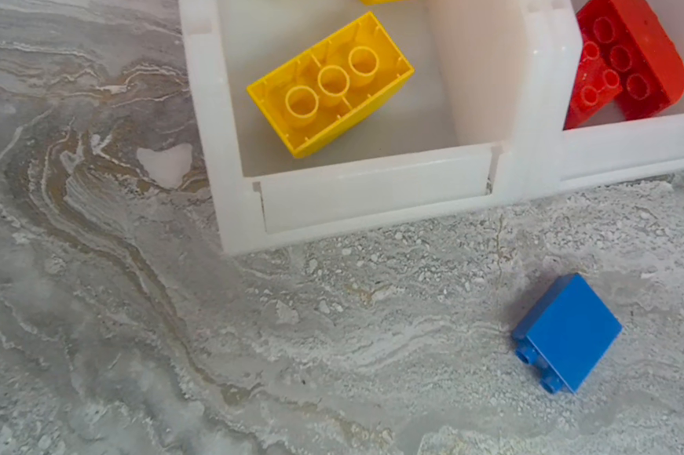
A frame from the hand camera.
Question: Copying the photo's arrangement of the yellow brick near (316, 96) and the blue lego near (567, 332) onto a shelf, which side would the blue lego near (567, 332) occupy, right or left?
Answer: Right.

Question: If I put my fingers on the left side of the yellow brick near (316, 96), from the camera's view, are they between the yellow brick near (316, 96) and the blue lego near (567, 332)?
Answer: No.

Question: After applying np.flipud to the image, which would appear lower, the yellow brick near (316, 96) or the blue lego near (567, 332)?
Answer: The yellow brick.

